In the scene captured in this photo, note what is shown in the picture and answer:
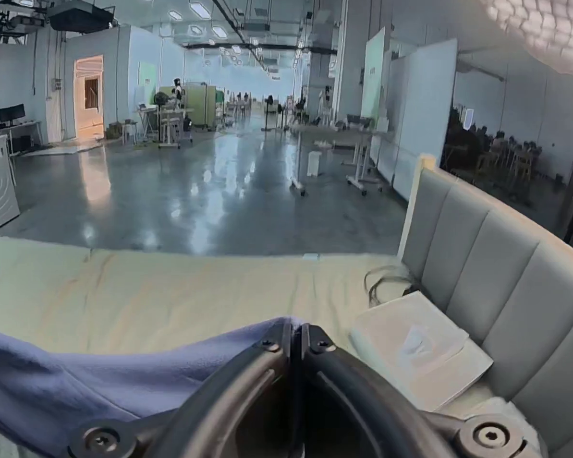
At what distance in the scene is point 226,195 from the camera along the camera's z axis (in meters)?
2.851

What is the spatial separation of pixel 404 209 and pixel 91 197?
354.3 cm

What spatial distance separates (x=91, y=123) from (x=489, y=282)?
8.101m

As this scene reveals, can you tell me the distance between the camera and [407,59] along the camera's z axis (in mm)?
2659

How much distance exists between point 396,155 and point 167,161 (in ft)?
11.215

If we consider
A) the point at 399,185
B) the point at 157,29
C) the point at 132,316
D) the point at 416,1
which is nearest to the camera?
the point at 132,316

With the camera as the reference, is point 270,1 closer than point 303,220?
No

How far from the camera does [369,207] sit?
9.190 ft

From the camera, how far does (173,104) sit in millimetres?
5513

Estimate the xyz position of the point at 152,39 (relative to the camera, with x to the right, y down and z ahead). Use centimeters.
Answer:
(-347.1, -473.6, 529.3)

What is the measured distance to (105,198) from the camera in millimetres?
2593

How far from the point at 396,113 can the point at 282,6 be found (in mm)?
5361

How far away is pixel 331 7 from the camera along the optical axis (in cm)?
513.8

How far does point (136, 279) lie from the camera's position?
2.607ft

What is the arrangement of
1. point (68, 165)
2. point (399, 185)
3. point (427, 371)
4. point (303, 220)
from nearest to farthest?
1. point (427, 371)
2. point (303, 220)
3. point (399, 185)
4. point (68, 165)

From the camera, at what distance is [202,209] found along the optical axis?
2508mm

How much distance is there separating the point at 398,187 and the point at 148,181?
313.2 cm

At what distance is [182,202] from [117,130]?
475.0 cm

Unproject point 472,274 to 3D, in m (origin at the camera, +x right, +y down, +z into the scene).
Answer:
(0.421, 0.110, 0.526)

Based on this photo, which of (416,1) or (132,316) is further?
(416,1)

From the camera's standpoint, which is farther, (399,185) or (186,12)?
(186,12)

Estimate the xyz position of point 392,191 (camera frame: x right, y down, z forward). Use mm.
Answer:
(1366, -471, 3331)

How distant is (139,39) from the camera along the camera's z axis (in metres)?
4.979
